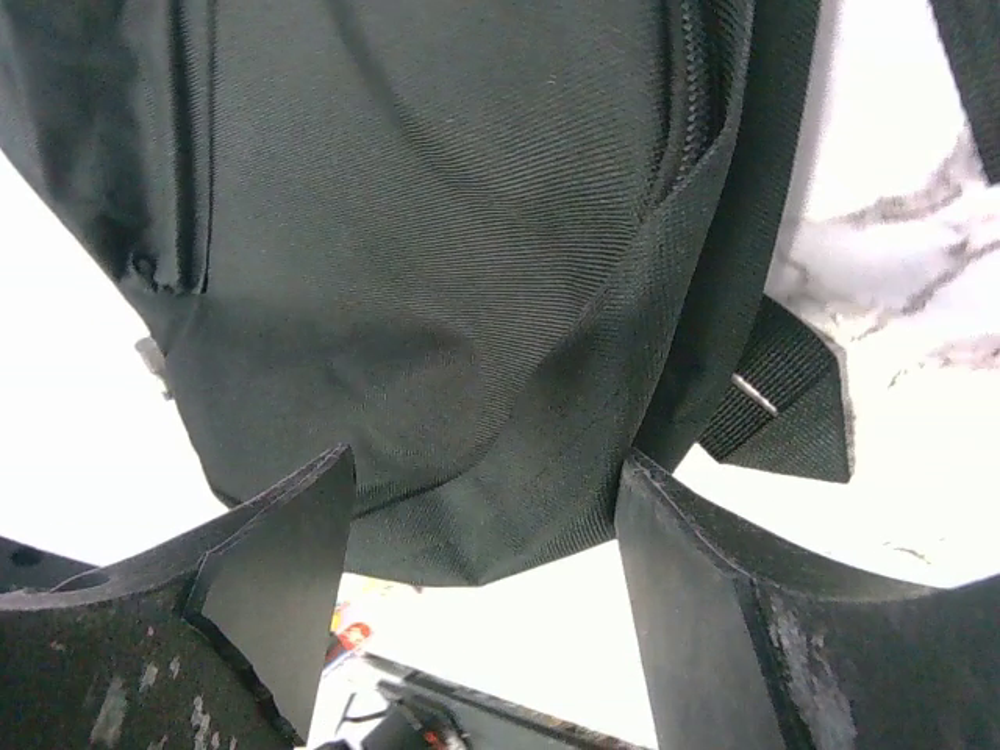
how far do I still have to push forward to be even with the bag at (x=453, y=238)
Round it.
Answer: Estimated 8 cm.
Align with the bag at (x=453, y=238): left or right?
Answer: For the bag at (x=453, y=238), it's left.
